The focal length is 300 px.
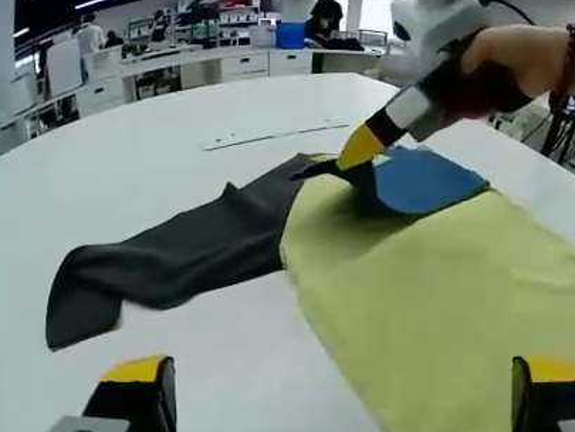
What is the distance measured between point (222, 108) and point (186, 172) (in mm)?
341

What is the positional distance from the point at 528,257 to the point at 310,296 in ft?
0.848

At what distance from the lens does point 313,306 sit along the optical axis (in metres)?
0.231

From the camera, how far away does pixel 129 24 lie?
4.512m

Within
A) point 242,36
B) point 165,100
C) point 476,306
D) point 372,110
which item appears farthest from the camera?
point 242,36

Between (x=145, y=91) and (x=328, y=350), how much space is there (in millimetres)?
5004

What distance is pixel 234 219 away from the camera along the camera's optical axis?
325 millimetres

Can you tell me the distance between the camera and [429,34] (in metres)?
0.172

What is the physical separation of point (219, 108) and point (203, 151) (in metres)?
0.265

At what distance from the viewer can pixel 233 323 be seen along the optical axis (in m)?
0.222

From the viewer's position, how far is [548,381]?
0.055 metres

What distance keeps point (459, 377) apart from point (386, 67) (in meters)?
3.028

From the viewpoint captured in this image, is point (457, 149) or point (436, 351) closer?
point (436, 351)

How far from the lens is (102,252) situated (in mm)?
265

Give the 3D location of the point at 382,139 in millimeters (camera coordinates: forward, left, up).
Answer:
(222, -73, 60)

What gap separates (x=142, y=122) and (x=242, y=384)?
26.96 inches

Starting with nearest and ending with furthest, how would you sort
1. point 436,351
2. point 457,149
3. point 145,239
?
point 436,351 < point 145,239 < point 457,149

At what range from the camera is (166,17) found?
15.616 ft

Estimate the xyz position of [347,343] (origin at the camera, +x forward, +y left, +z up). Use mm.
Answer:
(202, -41, -93)

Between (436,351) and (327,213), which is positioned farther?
(327,213)

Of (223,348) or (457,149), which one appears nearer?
(223,348)

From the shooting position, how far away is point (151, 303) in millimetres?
237

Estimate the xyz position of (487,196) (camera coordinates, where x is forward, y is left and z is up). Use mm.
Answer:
(364, -286, 32)
